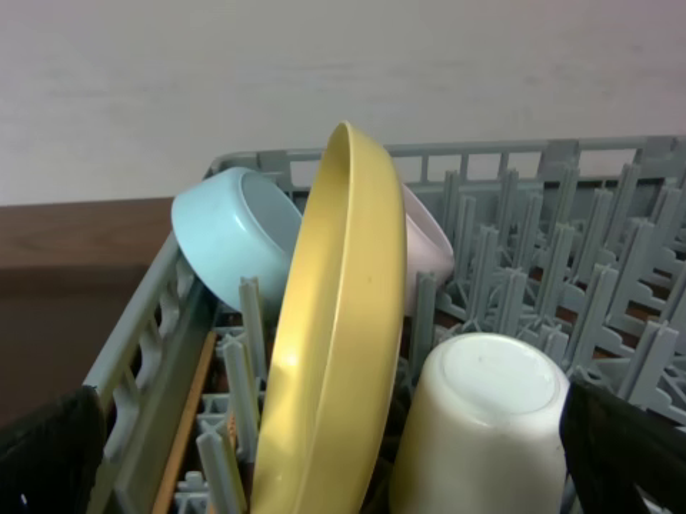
Report the horizontal and vertical correction that brings the gripper in line with the plate at x=337, y=329. Use m. Answer in a sentence. Answer: The lateral and vertical move bringing the gripper in line with the plate at x=337, y=329 is 0.004 m right and 0.011 m up.
How far forward along the tool axis does the plate at x=337, y=329 sit relative to the gripper's fingertips in m? Answer in a sentence. Answer: The approach-axis offset between the TCP and the plate at x=337, y=329 is 0.018 m.
